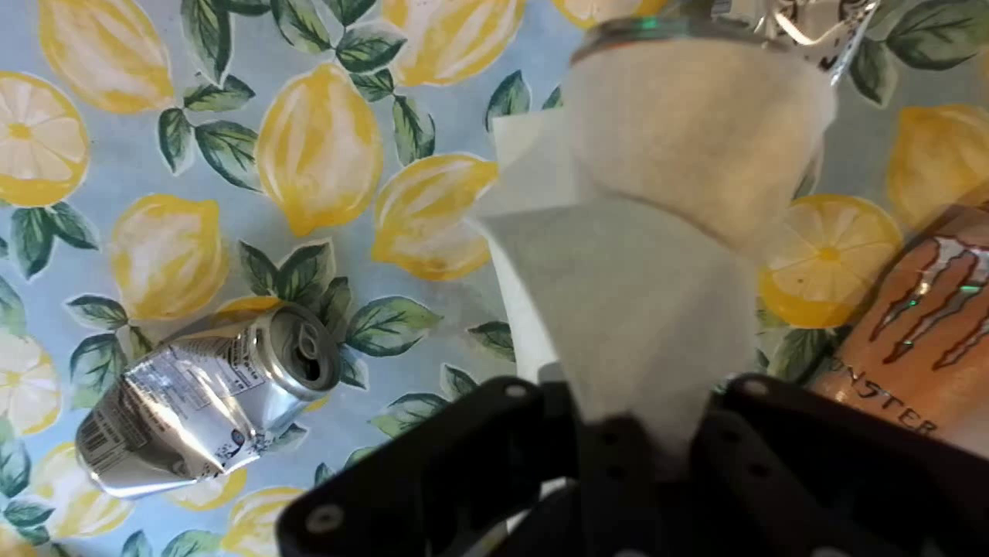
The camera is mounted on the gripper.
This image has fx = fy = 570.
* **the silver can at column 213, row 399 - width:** 3.4 inches.
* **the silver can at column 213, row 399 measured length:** 6.0 inches.
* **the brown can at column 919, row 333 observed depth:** 10.9 inches.
